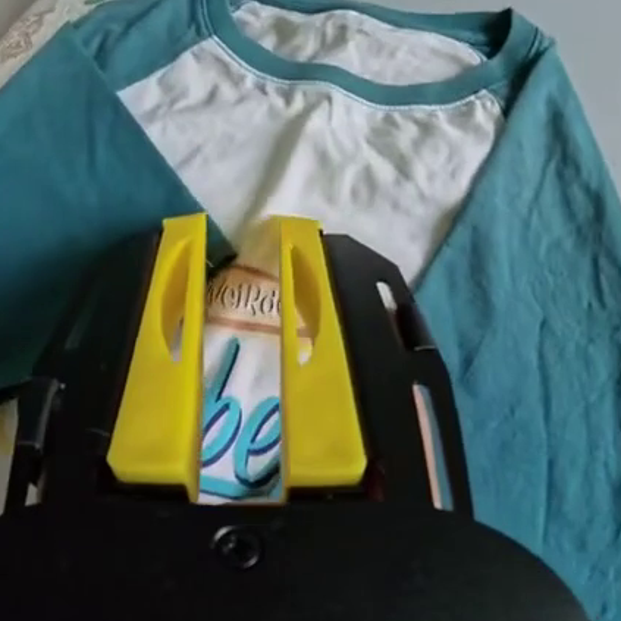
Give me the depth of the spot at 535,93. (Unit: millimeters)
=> ~248 millimeters
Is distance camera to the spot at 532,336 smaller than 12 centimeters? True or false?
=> false
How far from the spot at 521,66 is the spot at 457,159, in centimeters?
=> ~11 centimeters
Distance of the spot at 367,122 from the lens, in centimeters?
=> ~25 centimeters
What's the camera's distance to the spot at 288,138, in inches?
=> ~10 inches
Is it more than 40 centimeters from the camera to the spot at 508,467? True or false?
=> false
